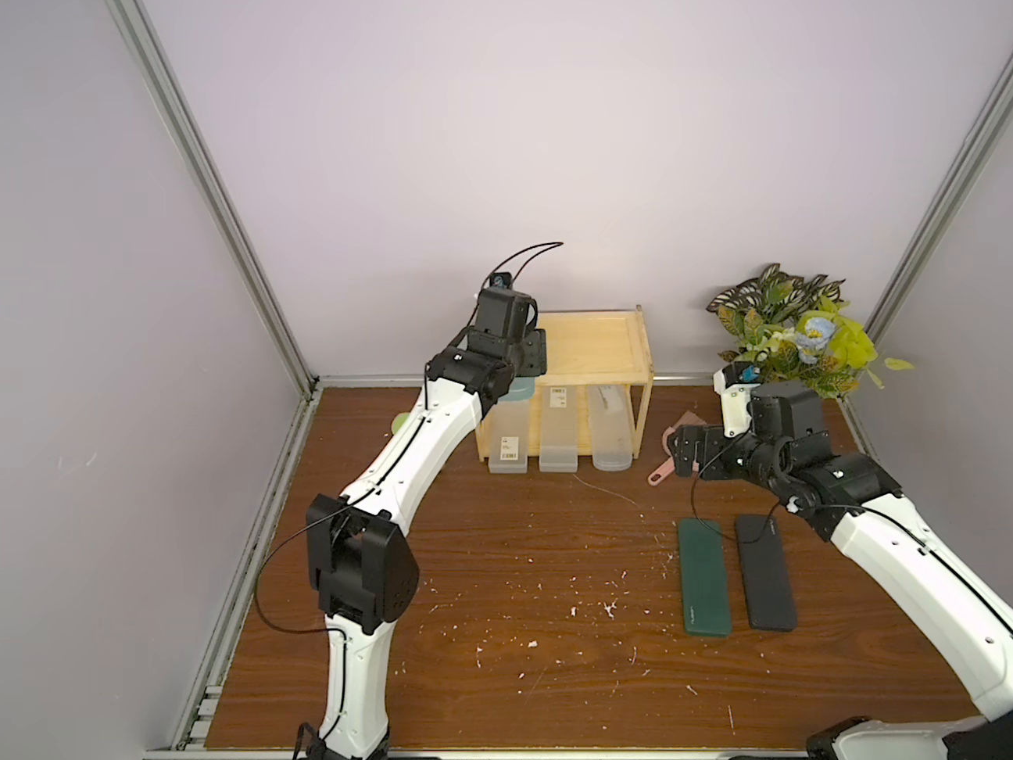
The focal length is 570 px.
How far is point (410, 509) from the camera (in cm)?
56.1
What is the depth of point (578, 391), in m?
1.188
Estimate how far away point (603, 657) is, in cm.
86.2
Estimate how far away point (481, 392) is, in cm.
63.1
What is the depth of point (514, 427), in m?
1.132
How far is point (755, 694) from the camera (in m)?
0.828
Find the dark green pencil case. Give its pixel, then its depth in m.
(703, 571), 0.947 m
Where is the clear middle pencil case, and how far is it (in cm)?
(558, 406), 113.4 cm
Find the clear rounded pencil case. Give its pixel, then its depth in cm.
(610, 407), 114.6 cm
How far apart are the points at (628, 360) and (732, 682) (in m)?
0.530
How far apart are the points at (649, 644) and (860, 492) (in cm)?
45.7
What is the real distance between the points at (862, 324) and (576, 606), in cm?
80.9
